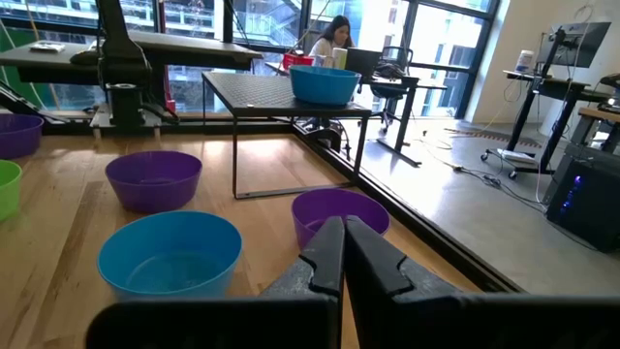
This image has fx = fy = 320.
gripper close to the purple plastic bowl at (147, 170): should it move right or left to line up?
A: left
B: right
A
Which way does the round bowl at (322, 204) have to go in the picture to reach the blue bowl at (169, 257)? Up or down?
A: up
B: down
B
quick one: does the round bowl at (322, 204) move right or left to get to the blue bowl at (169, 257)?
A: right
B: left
B
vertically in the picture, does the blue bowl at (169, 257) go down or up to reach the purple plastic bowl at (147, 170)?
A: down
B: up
B
